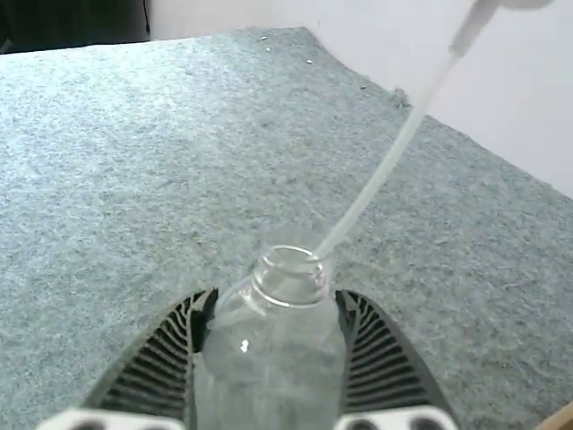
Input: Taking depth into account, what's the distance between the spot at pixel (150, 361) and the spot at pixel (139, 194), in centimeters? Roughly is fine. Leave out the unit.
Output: 23
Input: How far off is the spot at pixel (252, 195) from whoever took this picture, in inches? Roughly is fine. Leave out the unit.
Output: 12
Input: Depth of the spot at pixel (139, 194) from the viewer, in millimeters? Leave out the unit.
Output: 299
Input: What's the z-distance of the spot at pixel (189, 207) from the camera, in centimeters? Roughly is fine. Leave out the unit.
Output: 30
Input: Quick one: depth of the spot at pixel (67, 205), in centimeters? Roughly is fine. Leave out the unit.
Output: 28
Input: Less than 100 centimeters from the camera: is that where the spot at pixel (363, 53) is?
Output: Yes.
